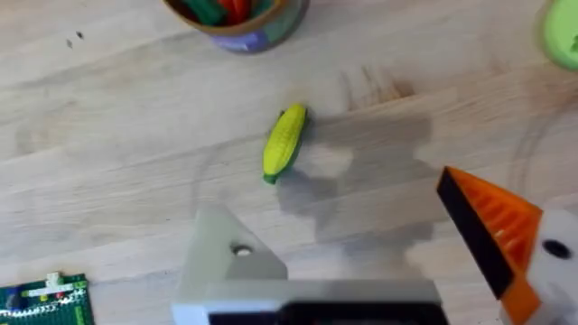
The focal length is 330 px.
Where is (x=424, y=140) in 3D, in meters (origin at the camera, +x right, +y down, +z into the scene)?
(0.151, -0.028, 0.358)

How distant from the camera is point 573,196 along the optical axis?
339 mm

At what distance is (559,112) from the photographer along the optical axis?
33.6cm

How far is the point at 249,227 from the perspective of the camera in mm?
394

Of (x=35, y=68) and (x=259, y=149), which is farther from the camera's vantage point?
(x=35, y=68)

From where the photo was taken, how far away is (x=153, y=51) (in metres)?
0.40

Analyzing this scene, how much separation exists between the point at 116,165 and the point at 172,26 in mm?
186

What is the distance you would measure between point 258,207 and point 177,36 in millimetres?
227

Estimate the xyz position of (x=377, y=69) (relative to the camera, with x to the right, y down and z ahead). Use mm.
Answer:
(100, -105, 361)

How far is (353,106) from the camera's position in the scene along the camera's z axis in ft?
1.21

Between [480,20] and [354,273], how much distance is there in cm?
30.3

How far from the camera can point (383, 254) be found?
37.1 centimetres

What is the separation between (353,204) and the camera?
0.37 meters

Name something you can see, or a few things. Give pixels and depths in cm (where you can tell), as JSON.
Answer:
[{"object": "bare white holder", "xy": [230, 265]}, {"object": "vegetable", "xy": [284, 143], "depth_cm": 35.2}]

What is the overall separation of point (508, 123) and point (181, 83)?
367mm

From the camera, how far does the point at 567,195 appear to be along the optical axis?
339 mm
